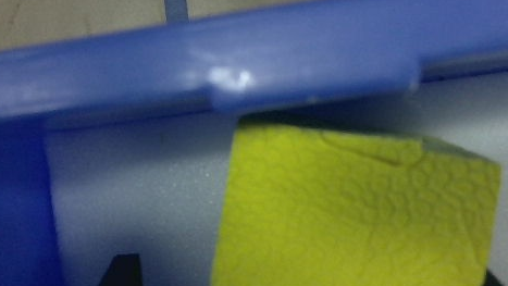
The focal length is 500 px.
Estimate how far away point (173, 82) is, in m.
0.076
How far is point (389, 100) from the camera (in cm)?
17.3
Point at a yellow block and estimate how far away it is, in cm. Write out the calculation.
Pixel: (356, 236)
Edges: (218, 232), (488, 259)
Span in pixels = √((488 − 218)² + (259 − 232)²) = 271 px
True span ≈ 6.0 cm
Distance from the camera = focal length × true span / span in pixels = 500 × 6.0 / 271 = 11.1 cm
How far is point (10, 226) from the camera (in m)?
0.170
